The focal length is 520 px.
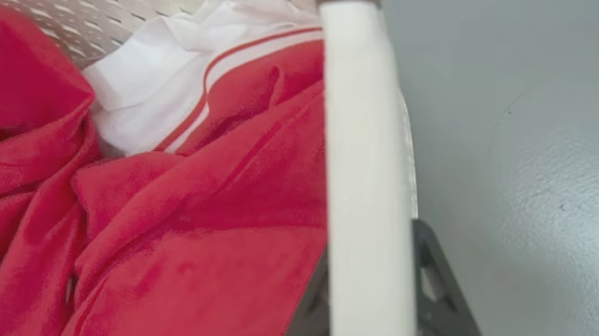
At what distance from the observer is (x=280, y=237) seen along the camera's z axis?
0.553ft

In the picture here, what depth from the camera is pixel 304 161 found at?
6.65 inches

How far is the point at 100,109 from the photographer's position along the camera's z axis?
22.0 cm

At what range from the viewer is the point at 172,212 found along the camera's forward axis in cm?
17.9

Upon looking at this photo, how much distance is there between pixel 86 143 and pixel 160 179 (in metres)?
0.053

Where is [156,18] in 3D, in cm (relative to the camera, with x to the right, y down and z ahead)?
(-5.1, -5.4, 19.5)

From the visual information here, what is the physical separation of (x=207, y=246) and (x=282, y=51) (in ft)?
0.223

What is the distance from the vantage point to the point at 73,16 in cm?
20.3

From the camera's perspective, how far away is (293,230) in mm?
170

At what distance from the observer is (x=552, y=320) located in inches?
8.25

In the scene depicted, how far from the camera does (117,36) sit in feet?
0.693

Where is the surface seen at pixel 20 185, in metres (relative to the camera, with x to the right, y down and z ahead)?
(-0.102, 0.007, 0.200)

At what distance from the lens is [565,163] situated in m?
0.211

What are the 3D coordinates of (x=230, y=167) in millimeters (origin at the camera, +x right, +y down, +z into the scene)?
(-22, 0, 170)

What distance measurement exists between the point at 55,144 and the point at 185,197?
0.206 ft

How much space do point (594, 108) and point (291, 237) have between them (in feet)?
0.467

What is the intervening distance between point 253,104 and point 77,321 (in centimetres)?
10.0

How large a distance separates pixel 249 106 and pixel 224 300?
6.3cm
